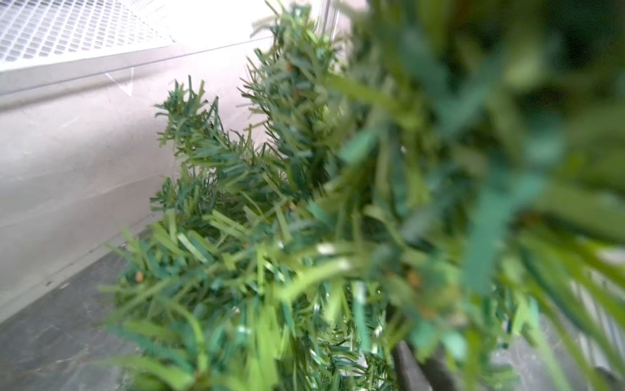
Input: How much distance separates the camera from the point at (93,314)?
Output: 11.5 in
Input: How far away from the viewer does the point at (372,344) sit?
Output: 3.2 in
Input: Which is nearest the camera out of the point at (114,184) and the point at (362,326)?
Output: The point at (362,326)
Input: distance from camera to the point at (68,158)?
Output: 10.8 in
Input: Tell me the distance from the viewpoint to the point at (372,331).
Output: 3.2 in
